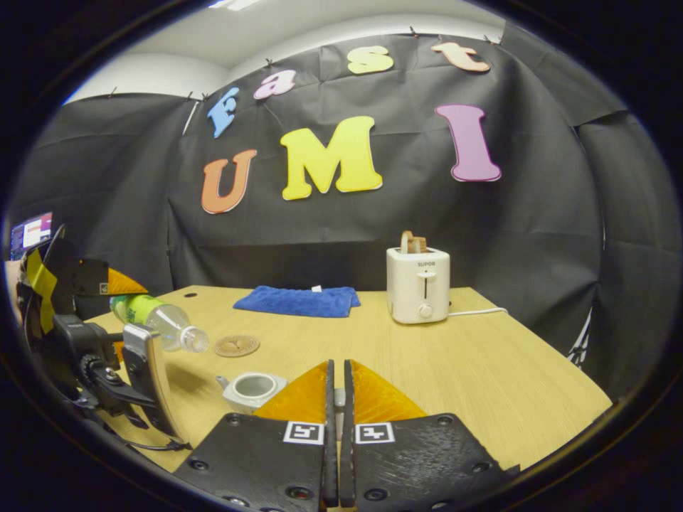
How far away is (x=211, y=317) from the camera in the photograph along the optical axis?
1.803ft

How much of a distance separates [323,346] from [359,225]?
466mm

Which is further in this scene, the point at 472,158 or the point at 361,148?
the point at 361,148

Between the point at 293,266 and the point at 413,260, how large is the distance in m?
0.50

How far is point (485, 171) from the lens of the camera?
1.833ft

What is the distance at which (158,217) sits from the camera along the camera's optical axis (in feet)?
3.38

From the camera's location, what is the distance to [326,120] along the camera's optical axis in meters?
0.76

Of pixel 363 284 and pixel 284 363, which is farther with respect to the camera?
pixel 363 284

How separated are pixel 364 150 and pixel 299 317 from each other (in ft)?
2.04

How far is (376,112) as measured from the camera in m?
0.68

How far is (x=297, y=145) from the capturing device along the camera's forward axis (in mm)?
805

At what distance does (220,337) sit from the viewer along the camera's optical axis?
1.395 ft

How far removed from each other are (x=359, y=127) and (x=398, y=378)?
2.716 ft

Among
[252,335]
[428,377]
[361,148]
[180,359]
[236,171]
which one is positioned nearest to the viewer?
[428,377]

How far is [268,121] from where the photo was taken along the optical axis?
34.20 inches

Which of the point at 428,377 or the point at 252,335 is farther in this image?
the point at 252,335

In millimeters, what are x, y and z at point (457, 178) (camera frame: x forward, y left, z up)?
(600, -341, 269)

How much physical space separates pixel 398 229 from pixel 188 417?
0.72 m

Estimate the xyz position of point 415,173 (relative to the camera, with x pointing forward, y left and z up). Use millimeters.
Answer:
(654, -223, 292)

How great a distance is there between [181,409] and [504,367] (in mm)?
459

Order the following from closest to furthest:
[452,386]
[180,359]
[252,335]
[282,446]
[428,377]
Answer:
[282,446]
[452,386]
[428,377]
[180,359]
[252,335]

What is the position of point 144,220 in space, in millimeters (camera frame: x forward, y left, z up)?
(941, 1089, 262)

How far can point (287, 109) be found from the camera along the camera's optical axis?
82.7 cm
